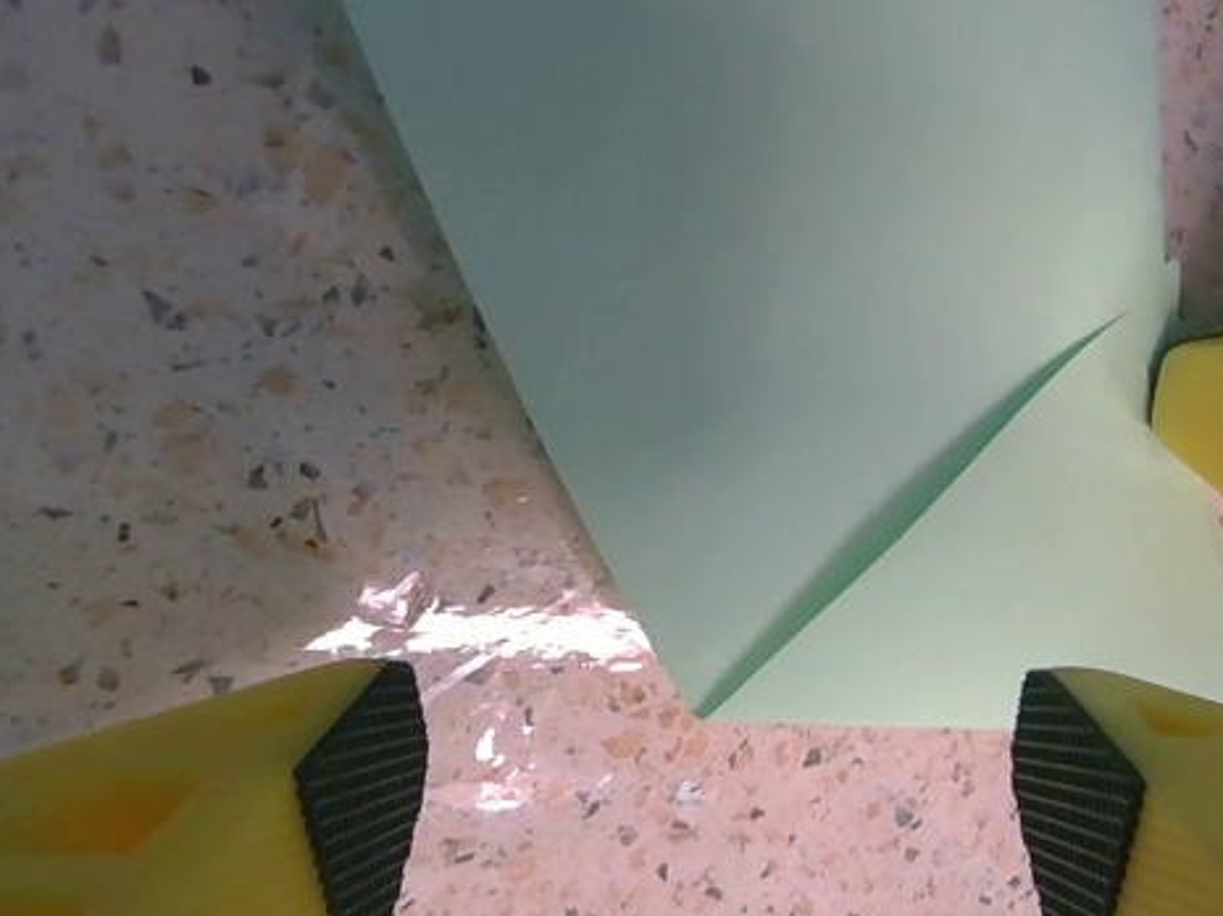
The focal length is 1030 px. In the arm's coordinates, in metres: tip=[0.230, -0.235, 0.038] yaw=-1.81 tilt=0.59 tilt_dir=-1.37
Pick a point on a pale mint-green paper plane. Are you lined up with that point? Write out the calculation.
Pale mint-green paper plane: pixel (753, 9)
Going straight down, the gripper lands at: (587, 581)
Offset right in the picture ≈ 0.023 m
Offset up in the picture ≈ 0.063 m
Picture right, in the arm's axes = (cos(yaw), sin(yaw)) = (cos(-1.81), sin(-1.81)) = (-0.237, -0.972)
Picture up, in the arm's axes = (-sin(yaw), cos(yaw)) = (0.972, -0.237)
Move = offset right × picture right + offset up × picture up = 0.023 × (-0.237, -0.972) + 0.063 × (0.972, -0.237) = (0.056, -0.037) m
Goal = tip + move = (0.230, -0.235) + (0.056, -0.037) = (0.286, -0.272) m
Distance to move = √(0.056² + (-0.037)²) = 0.067 m
Lined up (within 0.02 m)? 0.067 ≥ 0.02, so no
